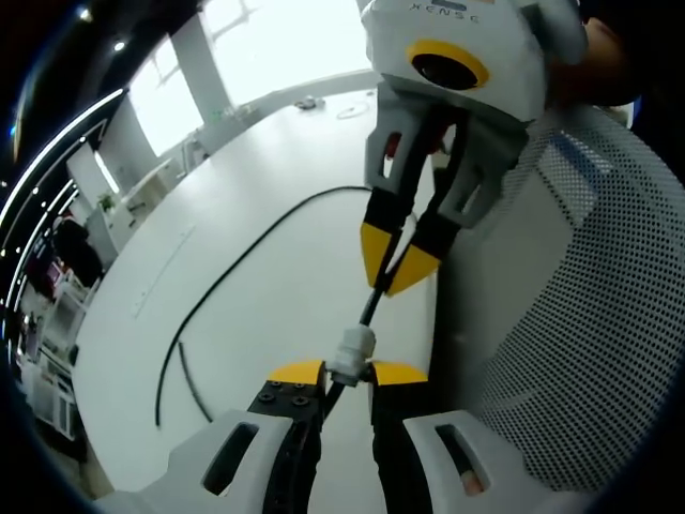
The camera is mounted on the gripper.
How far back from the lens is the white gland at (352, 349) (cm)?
Approximately 10.7cm
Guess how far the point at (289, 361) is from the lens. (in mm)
Approximately 229mm
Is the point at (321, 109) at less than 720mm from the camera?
No
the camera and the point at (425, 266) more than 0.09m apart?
Yes
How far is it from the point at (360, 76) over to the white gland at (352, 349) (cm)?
Approximately 238.6cm
